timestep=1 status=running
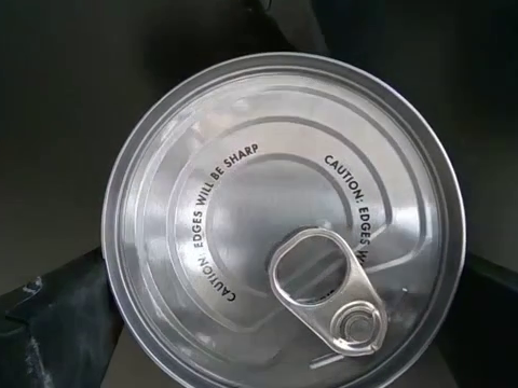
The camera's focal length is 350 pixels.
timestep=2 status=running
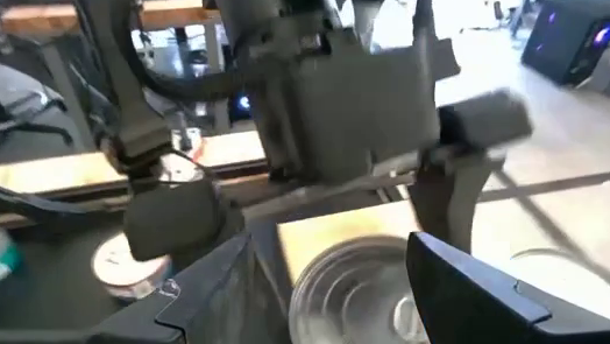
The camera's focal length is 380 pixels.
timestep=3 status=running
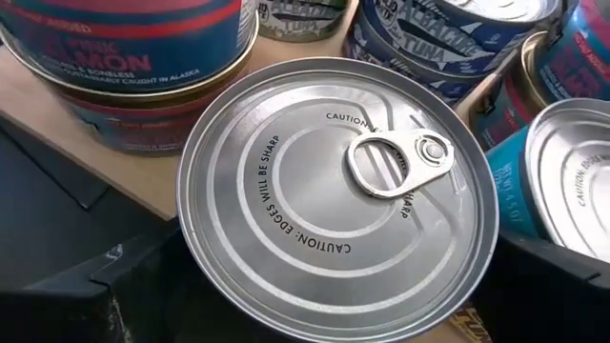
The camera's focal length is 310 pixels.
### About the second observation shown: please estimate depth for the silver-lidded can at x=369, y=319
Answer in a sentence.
The camera's distance to the silver-lidded can at x=369, y=319 comes out to 159 millimetres.

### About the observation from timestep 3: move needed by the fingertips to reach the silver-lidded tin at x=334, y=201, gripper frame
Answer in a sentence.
The move that takes the tool tip to the silver-lidded tin at x=334, y=201, in its own frame, is 3 millimetres left, 20 millimetres up and 22 millimetres back.

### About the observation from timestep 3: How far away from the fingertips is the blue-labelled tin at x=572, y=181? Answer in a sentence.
The straight-line distance between the gripper tips and the blue-labelled tin at x=572, y=181 is 75 millimetres.

